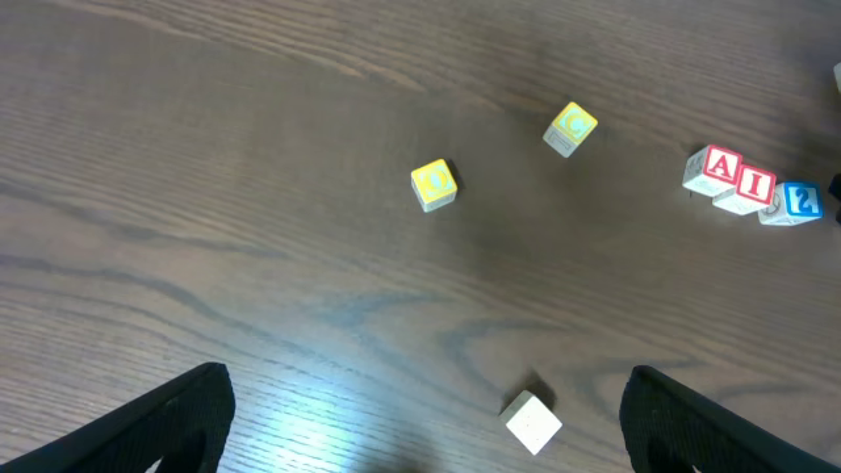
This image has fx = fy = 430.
Query: Tell me how to nudge the arm so it's aiming right at the block @ (530, 419). Roughly is fine.
Result: 0.08 m to the right and 0.19 m down
Query: would 0.3 m of forward travel leave the gripper short of the block @ (530, 419)
Return a boolean.
Result: false
